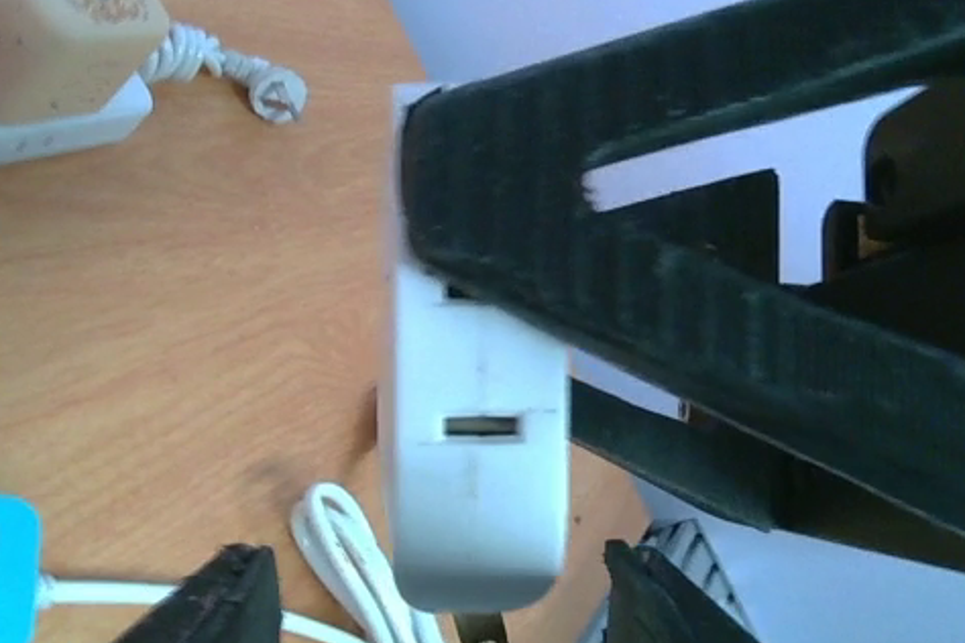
Distance from the claw tips to the block near [68, 11] is estimated at 244 mm.
